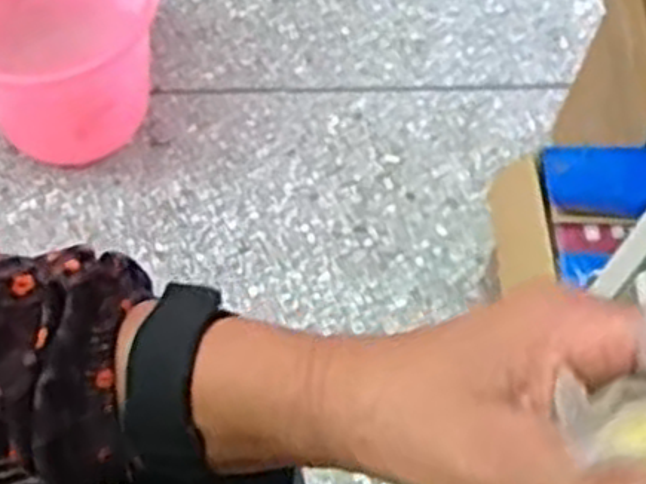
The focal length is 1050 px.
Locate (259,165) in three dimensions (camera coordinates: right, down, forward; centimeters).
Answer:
(-9.9, -11.8, 160.6)

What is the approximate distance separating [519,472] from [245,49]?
143.6cm

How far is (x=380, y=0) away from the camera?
5.708 ft

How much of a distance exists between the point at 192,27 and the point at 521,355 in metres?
1.456

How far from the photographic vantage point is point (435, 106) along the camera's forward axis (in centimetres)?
167.0

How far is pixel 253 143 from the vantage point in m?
1.612

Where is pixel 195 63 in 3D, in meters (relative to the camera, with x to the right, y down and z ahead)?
(-0.206, -0.288, 1.668)

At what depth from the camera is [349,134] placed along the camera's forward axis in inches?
64.22

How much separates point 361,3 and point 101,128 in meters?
0.502

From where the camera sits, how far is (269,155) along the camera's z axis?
161.0 centimetres

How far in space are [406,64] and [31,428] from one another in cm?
140.6

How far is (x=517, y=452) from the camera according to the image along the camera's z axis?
0.984 feet

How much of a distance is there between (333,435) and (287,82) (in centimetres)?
136.1

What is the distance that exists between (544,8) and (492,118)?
0.767 ft

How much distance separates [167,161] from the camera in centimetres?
159.8

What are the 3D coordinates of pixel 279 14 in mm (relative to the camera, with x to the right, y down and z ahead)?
(-71, -375, 1709)

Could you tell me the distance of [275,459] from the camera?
350 mm

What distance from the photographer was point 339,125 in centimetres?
163.5
